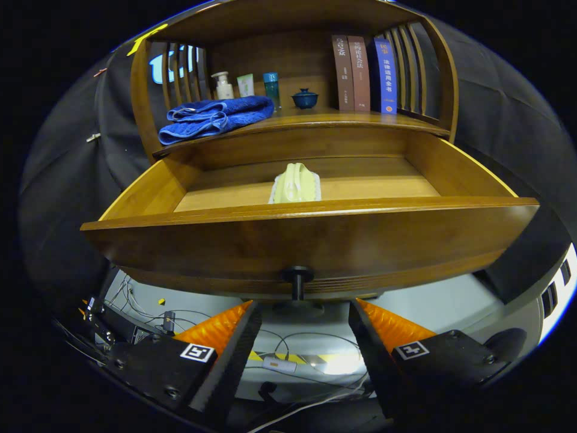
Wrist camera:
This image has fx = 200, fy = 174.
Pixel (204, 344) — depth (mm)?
That's 77 mm.
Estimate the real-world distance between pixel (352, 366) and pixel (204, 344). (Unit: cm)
I get 81.1 cm.
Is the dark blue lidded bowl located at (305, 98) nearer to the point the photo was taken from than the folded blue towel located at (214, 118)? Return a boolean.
False
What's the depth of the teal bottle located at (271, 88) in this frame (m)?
It's about 0.408 m away.
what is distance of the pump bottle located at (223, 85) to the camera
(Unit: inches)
Around 15.4 in.
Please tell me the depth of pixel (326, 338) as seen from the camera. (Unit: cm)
Estimated at 65.1 cm.
